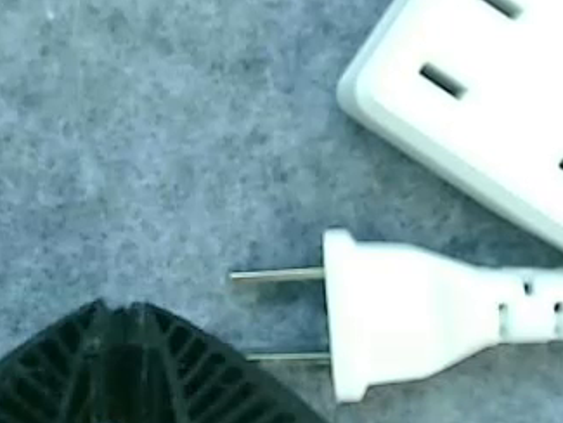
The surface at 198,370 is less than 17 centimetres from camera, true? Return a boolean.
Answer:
True
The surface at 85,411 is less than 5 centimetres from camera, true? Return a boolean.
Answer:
False
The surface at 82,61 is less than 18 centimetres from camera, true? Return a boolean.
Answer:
True
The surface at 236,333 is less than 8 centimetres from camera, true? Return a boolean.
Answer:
False
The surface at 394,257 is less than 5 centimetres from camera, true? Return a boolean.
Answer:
False
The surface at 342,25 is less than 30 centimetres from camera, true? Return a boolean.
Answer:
True
